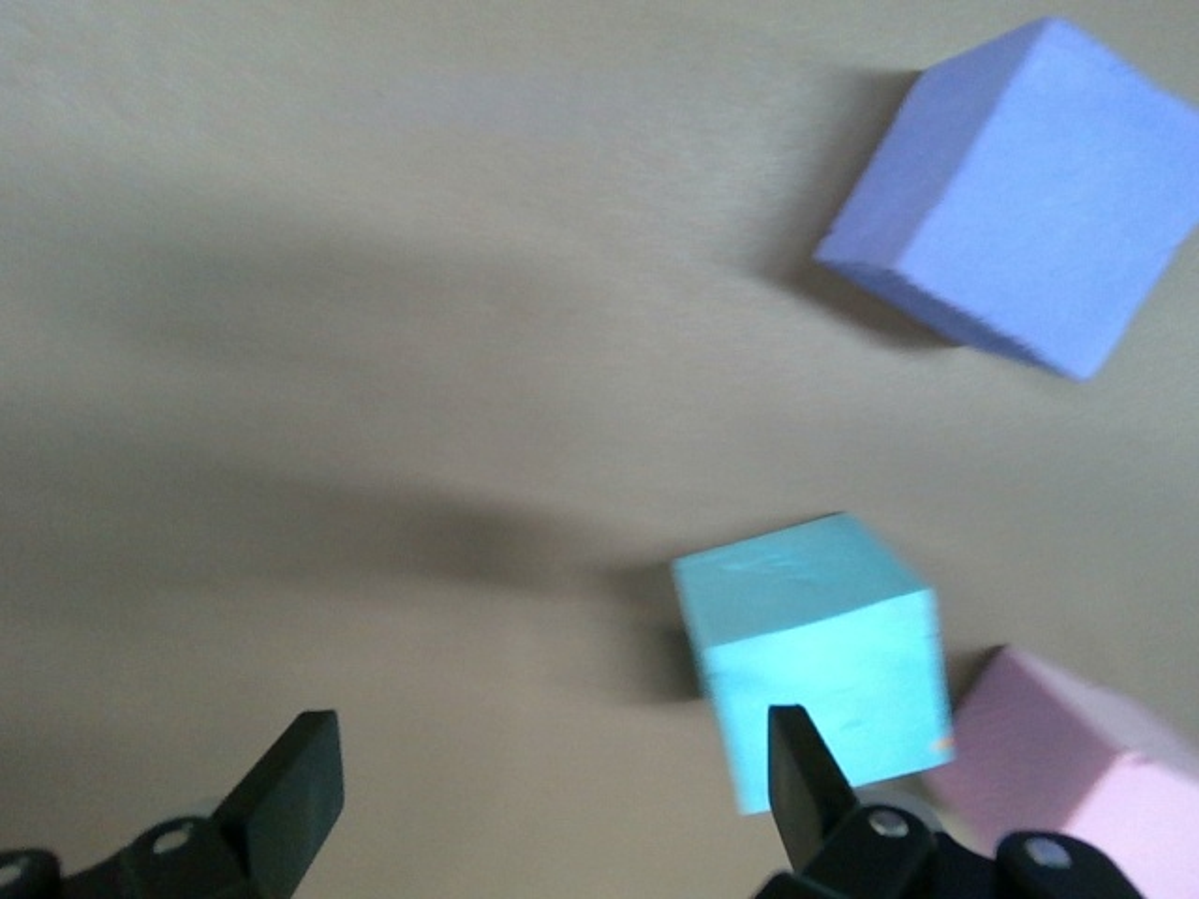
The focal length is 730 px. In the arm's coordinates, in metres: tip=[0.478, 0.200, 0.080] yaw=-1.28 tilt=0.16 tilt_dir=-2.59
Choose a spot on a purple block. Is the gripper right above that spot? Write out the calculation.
Purple block: at (1021, 206)
Going straight down, the gripper lands at: (558, 563)
Offset right in the image ≈ 0.111 m
Offset up in the image ≈ 0.111 m
Image right, in the arm's axes = (cos(yaw), sin(yaw)) = (cos(-1.28), sin(-1.28)) = (0.287, -0.958)
Image up, in the arm's axes = (-sin(yaw), cos(yaw)) = (0.958, 0.287)
Move = offset right × image right + offset up × image up = 0.111 × (0.287, -0.958) + 0.111 × (0.958, 0.287) = (0.138, -0.074) m
New position = tip + move = (0.478, 0.200) + (0.138, -0.074) = (0.616, 0.126) m
Distance to move = √(0.138² + (-0.074)²) = 0.157 m
Lined up (within 0.02 m)? 0.157 ≥ 0.02, so no
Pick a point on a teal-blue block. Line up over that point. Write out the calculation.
Teal-blue block: at (810, 617)
Going straight down, the gripper lands at: (558, 563)
Offset right in the image ≈ 0.068 m
Offset up in the image ≈ 0.005 m, ignoring height (the point only appears below the landing spot because of the viewpoint)
Image right, in the arm's axes = (cos(yaw), sin(yaw)) = (cos(-1.28), sin(-1.28)) = (0.287, -0.958)
Image up, in the arm's axes = (-sin(yaw), cos(yaw)) = (0.958, 0.287)
Move = offset right × image right + offset up × image up = 0.068 × (0.287, -0.958) + 0.005 × (0.958, 0.287) = (0.024, -0.064) m
New position = tip + move = (0.478, 0.200) + (0.024, -0.064) = (0.502, 0.136) m
Distance to move = √(0.024² + (-0.064)²) = 0.068 m
Lined up before the move (within 0.02 m)? 0.068 ≥ 0.02, so no
